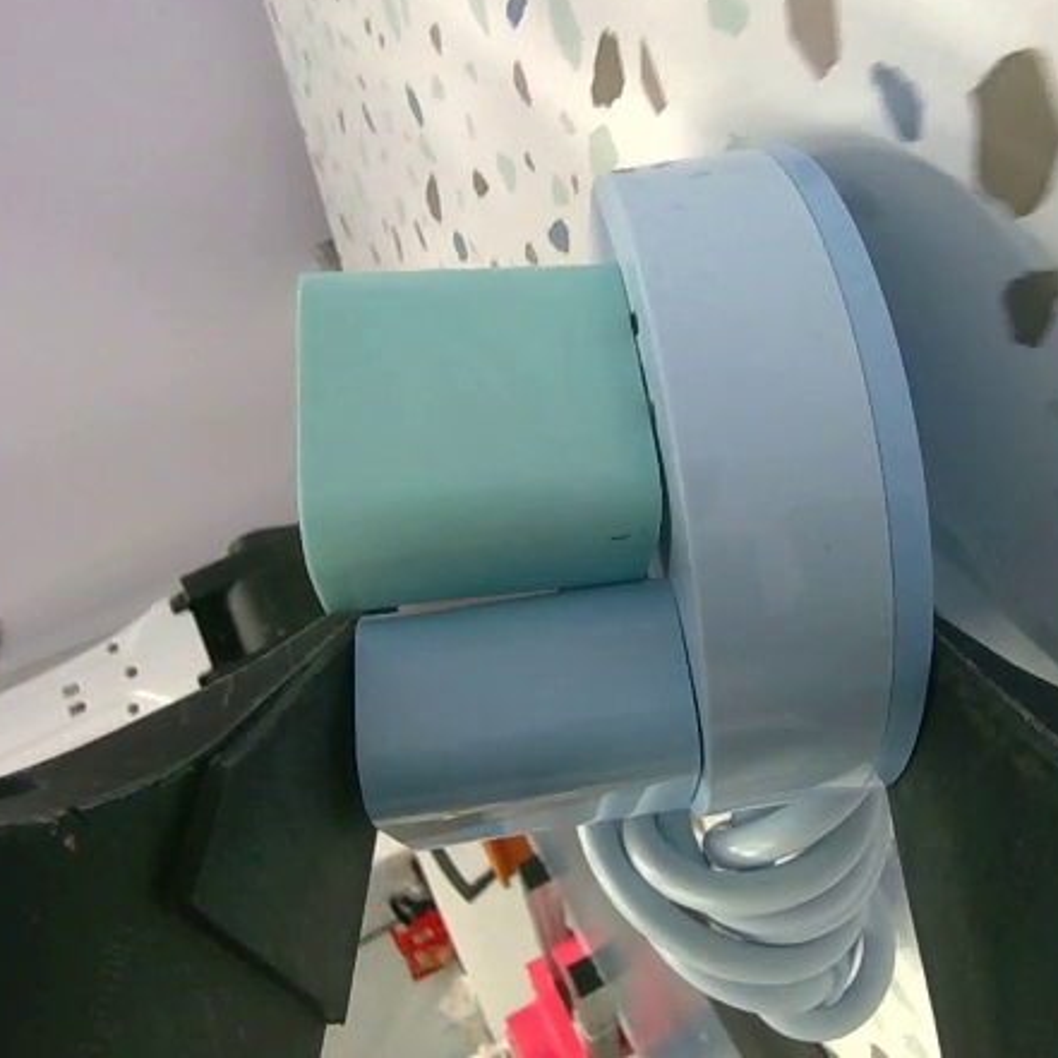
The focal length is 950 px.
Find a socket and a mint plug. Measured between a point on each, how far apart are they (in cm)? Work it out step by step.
Socket: pixel (788, 459), depth ~ 10.5 cm
Mint plug: pixel (476, 435), depth ~ 11.1 cm
Offset in the image plane ~ 3.6 cm
Depth offset = 11.1 - 10.5 = 0.6 cm
Straight-line distance = sqrt(offset in the image plane**2 + depth offset**2) = sqrt(3.6**2 + 0.6**2) = 3.6 cm
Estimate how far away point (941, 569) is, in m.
0.160
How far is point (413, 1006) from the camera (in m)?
2.553
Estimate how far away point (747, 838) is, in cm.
15.5
